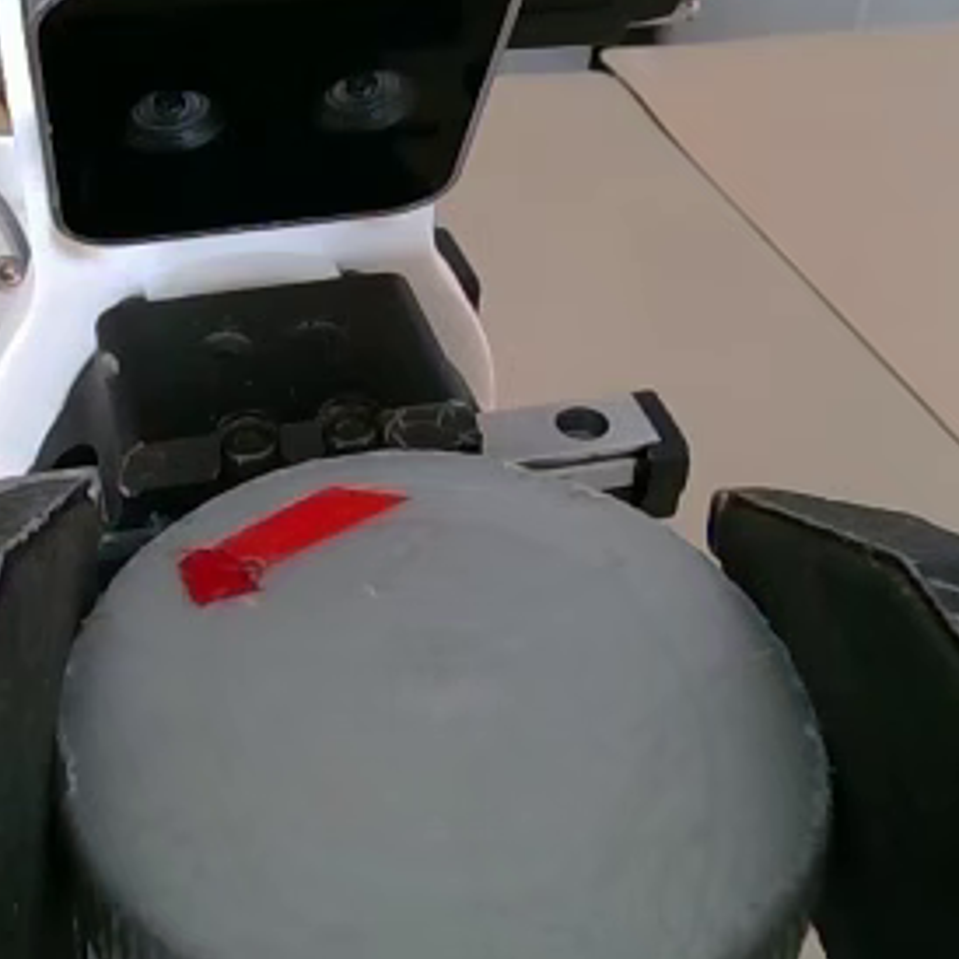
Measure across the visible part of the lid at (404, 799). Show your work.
True size ≈ 4.3 cm
Edge pixels: (60, 708), (811, 907)
Apparent size = sqrt((811 - 60)^2 + (907 - 708)^2) = 777 px
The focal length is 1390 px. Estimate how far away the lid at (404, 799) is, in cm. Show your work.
Distance = focal length * true size / apparent size = 1390 * 4.3 / 777 = 7.7 cm
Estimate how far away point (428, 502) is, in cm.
9.6
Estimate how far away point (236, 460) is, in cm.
11.9
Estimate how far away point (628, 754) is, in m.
0.079
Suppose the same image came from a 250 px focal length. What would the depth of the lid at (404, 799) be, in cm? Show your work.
Distance = focal length * true size / apparent size = 250 * 4.3 / 777 = 1.4 cm
